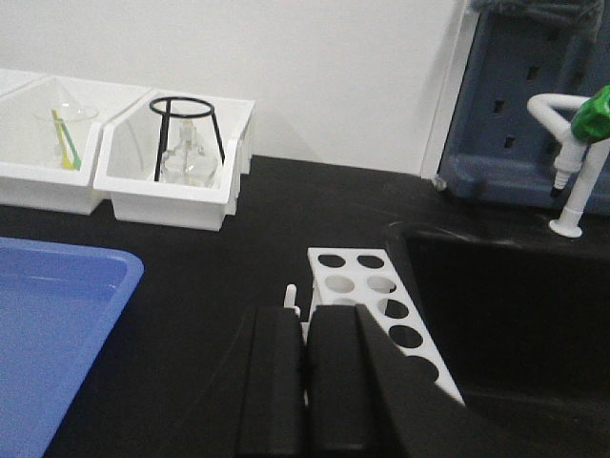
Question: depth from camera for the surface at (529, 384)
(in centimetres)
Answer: 73 cm.

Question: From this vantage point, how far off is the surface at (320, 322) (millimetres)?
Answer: 109 mm.

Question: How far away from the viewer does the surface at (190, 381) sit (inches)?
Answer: 15 in.

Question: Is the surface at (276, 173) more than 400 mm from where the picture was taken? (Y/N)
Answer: Y.

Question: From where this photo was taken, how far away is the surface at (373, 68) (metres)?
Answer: 0.74 m.

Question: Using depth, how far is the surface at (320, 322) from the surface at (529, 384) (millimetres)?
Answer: 750 mm.

